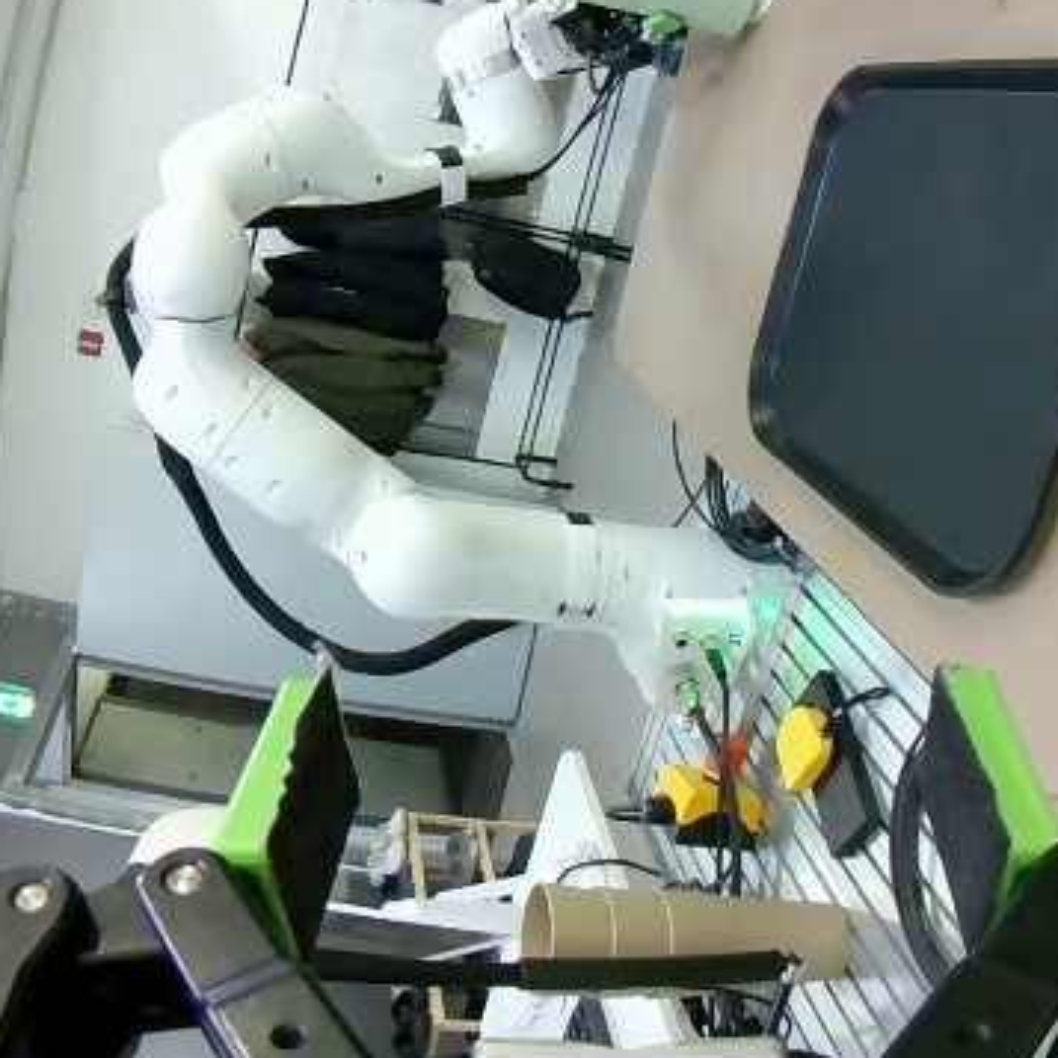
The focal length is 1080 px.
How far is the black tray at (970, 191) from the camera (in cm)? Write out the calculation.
Real span ≈ 26.4 cm
Opposite edges: (873, 536), (1006, 62)
Span in the image = √((1006 − 873)² + (536 − 62)²) = 492 px
Distance = focal length × real span ÷ span in the image = 1080 × 26.4 ÷ 492 = 58.0 cm
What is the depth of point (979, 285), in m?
0.534
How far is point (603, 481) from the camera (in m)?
4.054
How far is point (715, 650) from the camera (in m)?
0.994
